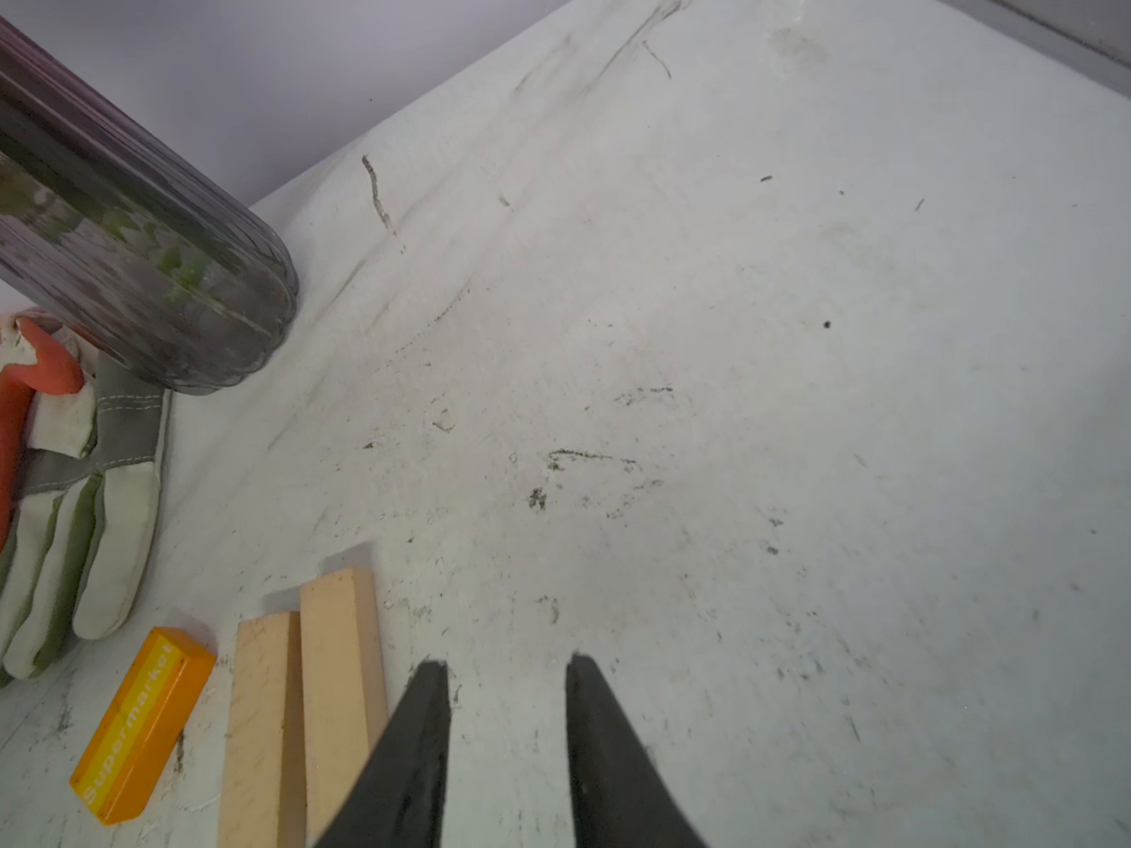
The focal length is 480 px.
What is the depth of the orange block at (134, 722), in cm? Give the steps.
Real span ≈ 3.0 cm
Edge pixels: (108, 709), (174, 743)
Apparent span = √((174 − 108)² + (743 − 709)²) = 74 px
Distance from the camera = focal length × real span / apparent span = 480 × 3.0 / 74 = 19.5 cm
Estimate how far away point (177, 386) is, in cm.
25.5
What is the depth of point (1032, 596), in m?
0.131
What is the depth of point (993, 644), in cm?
12.9
